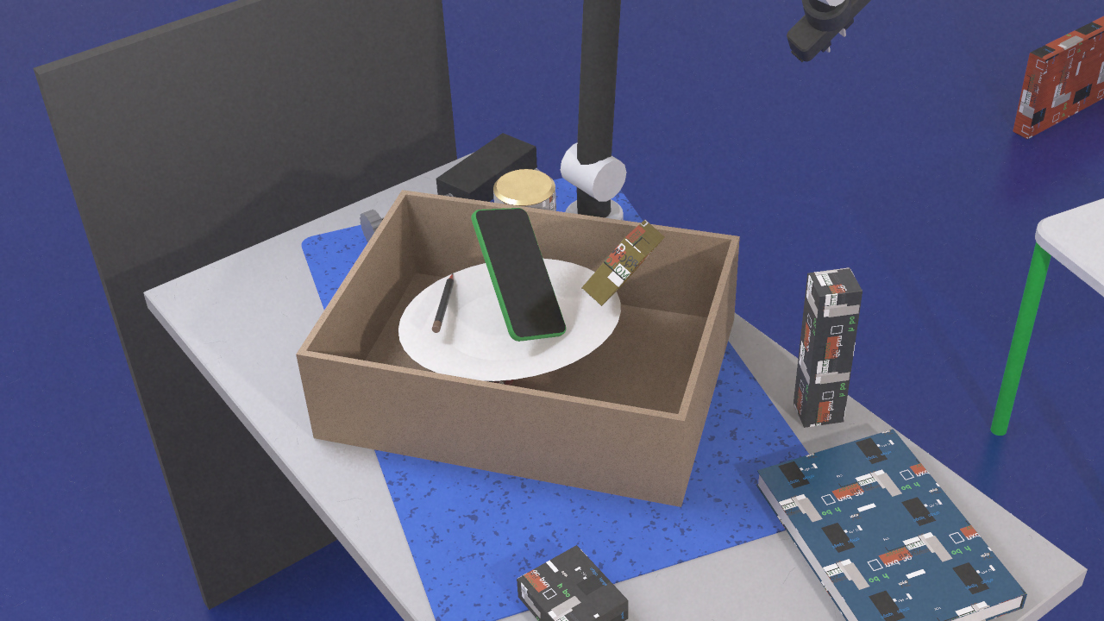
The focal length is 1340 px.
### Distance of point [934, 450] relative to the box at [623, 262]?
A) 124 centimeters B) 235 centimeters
A

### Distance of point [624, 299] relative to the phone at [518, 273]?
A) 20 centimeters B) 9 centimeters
A

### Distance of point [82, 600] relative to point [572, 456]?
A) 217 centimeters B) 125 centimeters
B

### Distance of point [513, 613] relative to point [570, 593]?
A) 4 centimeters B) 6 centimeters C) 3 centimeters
B

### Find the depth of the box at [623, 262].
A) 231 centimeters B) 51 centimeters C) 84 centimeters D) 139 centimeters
D

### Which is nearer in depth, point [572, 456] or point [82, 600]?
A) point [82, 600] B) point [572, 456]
B

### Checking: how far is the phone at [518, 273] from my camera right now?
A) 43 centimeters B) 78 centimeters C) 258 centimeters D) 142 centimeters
D

